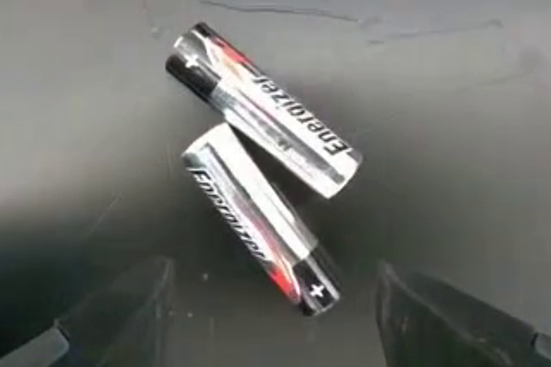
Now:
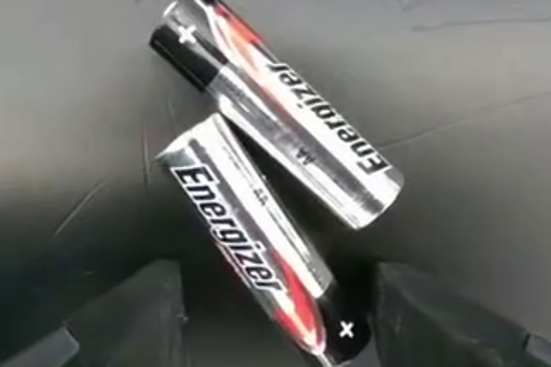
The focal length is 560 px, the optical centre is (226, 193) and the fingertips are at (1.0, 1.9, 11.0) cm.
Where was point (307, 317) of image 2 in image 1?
[294, 276]
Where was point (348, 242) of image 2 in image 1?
[329, 213]
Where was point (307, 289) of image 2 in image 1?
[295, 253]
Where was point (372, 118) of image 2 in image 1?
[341, 115]
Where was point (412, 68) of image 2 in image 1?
[369, 74]
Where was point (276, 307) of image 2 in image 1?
[269, 270]
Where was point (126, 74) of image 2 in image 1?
[150, 96]
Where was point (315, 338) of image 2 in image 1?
[299, 287]
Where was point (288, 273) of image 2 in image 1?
[275, 239]
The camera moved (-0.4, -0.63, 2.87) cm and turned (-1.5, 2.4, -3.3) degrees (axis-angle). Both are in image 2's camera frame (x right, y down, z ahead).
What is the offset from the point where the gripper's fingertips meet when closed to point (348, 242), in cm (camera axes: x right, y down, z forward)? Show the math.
Same point in image 1: (329, 213)
Lens distortion: small
Corrected for the turn = (329, 213) rotated by (1.5, -2.4, 3.3) degrees = (304, 203)
Parallax in x = 304 - 348 = -44 px
Pixels from centre = 304 - 226 = 78 px
Depth = (focal length · move right - pixels from centre · move ahead) / parallax = (560 · (-0.4) - 78 · 2.87) / (-44) = (-224 - 223.86) / (-44) = -447.86 / (-44) = 10.2 cm
Right of the camera = (x - centre x) · depth / focal length = (348 - 226) · 10.2 / 560 = 2.2 cm
Down from the camera = (y - centre y) · depth / focal length = (242 - 193) · 10.2 / 560 = 0.9 cm
Offset = (right, down, depth) - fingertips = (2.2, 0.9, 10.2) - (1.0, 1.9, 11.0) = (1.2, -1.0, -0.8) cm
Is that point where the fingertips would close? maybe
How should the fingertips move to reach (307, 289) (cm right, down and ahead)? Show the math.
Same point in image 1: (295, 253)
Lens distortion: small
Corrected for the turn = (295, 253) rotated by (1.5, -2.4, 3.3) degrees = (268, 241)
Parallax in y = 241 - 289 = -48 px
Pixels from centre = 241 - 193 = 48 px
Depth = (focal length · move down - pixels from centre · move ahead) / parallax = (560 · (-0.63) - 48 · 2.87) / (-48) = (-352.8 - 137.76) / (-48) = -490.56 / (-48) = 10.2 cm
Right of the camera = (x - centre x) · depth / focal length = (307 - 226) · 10.2 / 560 = 1.5 cm
Down from the camera = (y - centre y) · depth / focal length = (289 - 193) · 10.2 / 560 = 1.7 cm
Offset = (right, down, depth) - fingertips = (1.5, 1.7, 10.2) - (1.0, 1.9, 11.0) = (0.5, -0.2, -0.8) cm
Is that point where the fingertips would close? yes
